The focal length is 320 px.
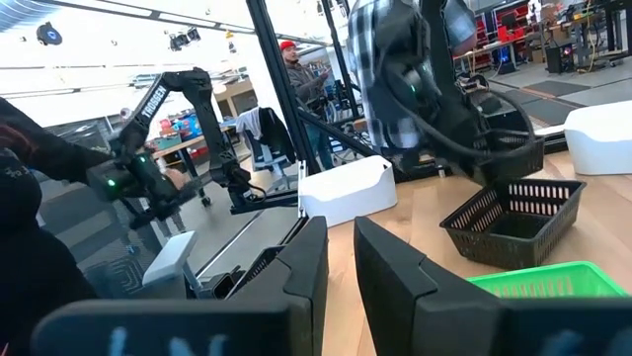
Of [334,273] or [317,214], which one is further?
[317,214]

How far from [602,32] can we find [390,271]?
19.306 feet

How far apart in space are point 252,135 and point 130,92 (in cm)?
257.8

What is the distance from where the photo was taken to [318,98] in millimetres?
2207

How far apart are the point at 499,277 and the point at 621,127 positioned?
0.432 metres

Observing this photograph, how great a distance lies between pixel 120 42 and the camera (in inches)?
148.77

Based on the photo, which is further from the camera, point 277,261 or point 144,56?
point 144,56

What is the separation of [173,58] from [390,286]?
4748 millimetres

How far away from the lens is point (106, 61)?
12.215ft

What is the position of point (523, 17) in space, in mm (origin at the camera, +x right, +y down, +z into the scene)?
(2936, -2216, 4400)

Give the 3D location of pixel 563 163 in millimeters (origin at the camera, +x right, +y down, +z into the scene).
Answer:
(464, -23, 585)

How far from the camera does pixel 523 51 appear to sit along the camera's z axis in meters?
4.746

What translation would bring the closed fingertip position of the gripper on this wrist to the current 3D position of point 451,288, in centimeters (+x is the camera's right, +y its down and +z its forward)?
(1.5, 0.2, -5.1)

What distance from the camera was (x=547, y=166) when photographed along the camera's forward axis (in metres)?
0.597

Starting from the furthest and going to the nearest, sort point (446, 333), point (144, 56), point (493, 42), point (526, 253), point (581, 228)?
point (493, 42) → point (144, 56) → point (581, 228) → point (526, 253) → point (446, 333)

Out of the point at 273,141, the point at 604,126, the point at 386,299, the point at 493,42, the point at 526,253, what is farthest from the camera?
the point at 493,42

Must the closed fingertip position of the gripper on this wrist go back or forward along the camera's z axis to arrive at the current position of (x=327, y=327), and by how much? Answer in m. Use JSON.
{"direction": "forward", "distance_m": 0.265}

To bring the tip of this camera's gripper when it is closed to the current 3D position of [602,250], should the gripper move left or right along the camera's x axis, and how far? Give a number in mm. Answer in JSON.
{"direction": "right", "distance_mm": 310}

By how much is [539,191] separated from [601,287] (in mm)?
221

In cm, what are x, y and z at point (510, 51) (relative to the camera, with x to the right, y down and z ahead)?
(298.4, -188.5, 479.6)

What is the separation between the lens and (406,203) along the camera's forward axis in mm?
643

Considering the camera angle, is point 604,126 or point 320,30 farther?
point 320,30

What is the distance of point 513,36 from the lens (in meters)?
4.475

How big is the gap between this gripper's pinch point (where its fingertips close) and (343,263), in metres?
0.410

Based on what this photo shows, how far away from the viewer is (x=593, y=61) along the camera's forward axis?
421.1 centimetres

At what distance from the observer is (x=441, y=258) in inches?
16.88

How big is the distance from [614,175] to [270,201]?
75.0 cm
